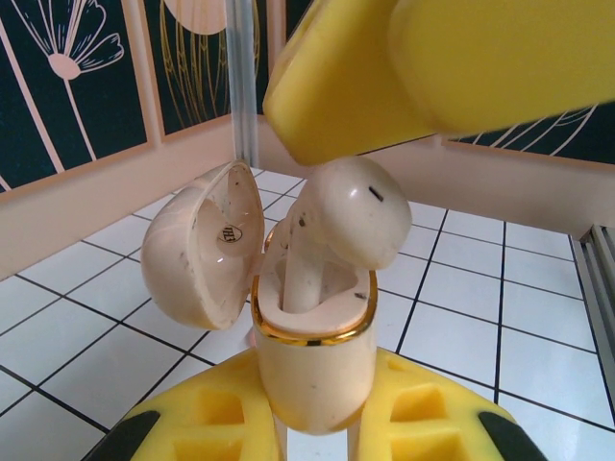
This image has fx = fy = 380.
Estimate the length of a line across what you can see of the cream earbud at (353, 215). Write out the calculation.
Actual size ≈ 2.3 cm
Opposite edges: (287, 253), (399, 190)
Apparent size = sqrt((399 - 287)^2 + (253 - 190)^2) = 129 px
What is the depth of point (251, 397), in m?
0.071
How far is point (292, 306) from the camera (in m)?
0.069
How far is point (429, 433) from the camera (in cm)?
6.2
